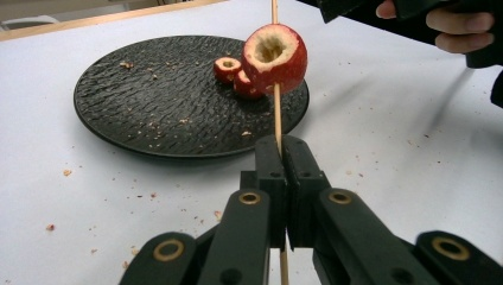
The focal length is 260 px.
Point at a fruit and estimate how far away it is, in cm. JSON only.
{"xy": [274, 51], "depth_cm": 10.5}
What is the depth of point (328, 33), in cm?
43.3
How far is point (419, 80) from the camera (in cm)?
33.5
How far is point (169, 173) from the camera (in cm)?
18.8
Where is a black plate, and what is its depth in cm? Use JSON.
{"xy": [156, 106], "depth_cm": 22.7}
